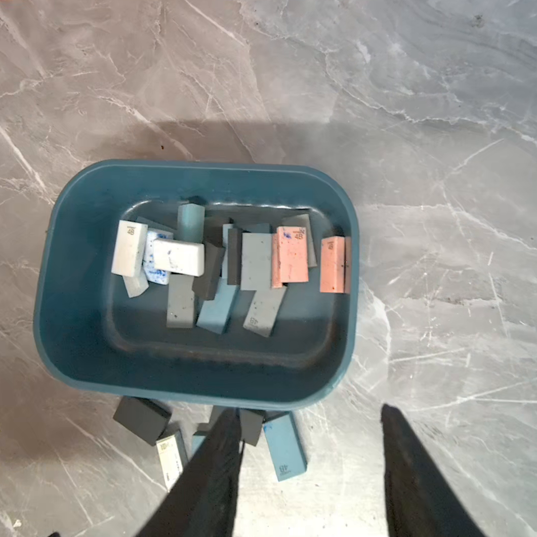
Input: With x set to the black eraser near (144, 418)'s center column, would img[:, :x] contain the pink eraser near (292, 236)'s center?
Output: no
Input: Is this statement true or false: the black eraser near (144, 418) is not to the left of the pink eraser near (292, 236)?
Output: false
